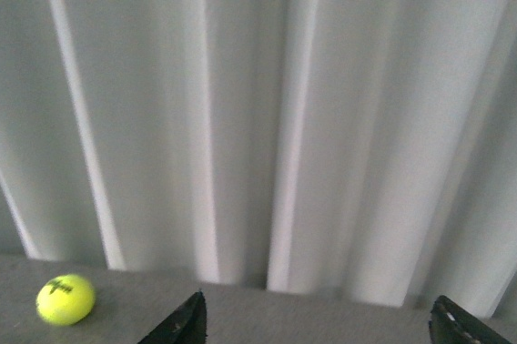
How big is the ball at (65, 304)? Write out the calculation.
Actual span ≈ 6.7 cm
Edge pixels: (61, 276), (69, 324)
Span in the image = √((69 - 61)² + (324 - 276)²) = 49 px
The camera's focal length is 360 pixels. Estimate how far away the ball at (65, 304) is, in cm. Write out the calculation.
Distance from the camera = focal length · actual span / span in the image = 360 · 6.7 / 49 = 49.2 cm
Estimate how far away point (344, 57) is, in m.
0.418
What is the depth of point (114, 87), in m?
0.462
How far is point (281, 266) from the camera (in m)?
0.585
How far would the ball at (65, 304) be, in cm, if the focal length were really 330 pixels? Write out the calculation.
Distance from the camera = focal length · actual span / span in the image = 330 · 6.7 / 49 = 45.1 cm
